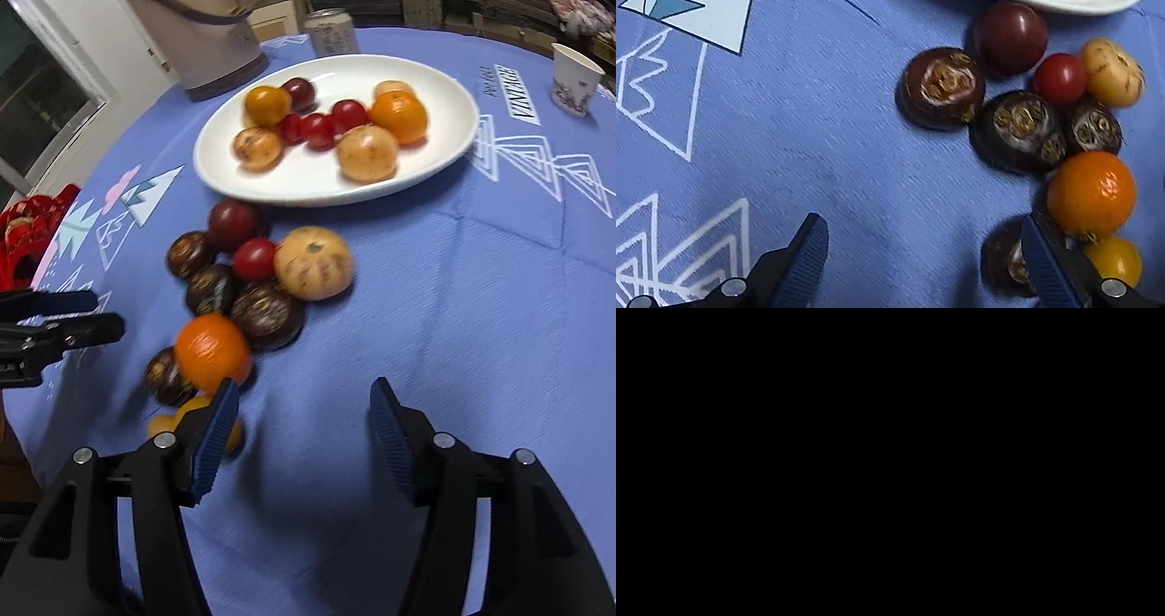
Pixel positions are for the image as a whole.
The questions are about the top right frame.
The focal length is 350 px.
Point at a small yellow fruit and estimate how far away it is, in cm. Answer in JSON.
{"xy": [1113, 260], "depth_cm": 14.7}
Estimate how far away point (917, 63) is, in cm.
16.4
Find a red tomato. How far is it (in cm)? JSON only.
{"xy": [1061, 78], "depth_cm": 17.2}
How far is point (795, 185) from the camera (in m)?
0.154
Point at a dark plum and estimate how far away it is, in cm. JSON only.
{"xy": [1010, 37], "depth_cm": 16.2}
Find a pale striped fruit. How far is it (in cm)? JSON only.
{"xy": [1112, 72], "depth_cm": 17.2}
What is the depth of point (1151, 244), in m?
0.185
